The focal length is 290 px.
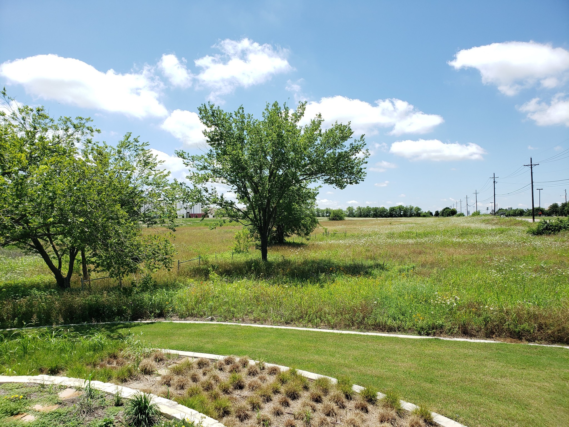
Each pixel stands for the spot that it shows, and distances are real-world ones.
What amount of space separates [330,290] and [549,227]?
89.9 feet

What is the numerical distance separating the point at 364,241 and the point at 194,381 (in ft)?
76.4

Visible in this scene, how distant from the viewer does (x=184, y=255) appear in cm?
2186

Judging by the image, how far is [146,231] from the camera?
4147 cm

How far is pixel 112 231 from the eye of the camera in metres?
8.95

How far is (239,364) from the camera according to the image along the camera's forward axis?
4969 millimetres

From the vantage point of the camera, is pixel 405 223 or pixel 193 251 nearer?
pixel 193 251

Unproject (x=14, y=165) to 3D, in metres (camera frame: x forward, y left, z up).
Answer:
(8.84, 8.15, 1.44)

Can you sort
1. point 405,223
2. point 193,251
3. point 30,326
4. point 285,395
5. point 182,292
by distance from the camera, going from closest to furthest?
point 285,395
point 30,326
point 182,292
point 193,251
point 405,223

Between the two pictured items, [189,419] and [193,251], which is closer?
[189,419]

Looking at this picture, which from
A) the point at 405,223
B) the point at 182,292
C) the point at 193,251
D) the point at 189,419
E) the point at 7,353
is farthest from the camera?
the point at 405,223

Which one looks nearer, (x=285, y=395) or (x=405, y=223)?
(x=285, y=395)

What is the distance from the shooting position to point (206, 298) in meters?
9.31

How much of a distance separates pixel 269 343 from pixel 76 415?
3447 millimetres

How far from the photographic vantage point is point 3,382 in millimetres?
4184

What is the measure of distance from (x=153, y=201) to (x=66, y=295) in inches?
194

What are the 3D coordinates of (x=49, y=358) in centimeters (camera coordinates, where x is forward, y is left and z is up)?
(507, 406, -251)

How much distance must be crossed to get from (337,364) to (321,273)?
8.05 m

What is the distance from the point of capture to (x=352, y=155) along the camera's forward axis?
15.7 meters

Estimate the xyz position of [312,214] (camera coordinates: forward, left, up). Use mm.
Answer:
(26812, -2606, -114)

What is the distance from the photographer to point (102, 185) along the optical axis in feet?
31.9

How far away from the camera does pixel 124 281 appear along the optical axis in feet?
39.8

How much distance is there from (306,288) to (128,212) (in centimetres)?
767
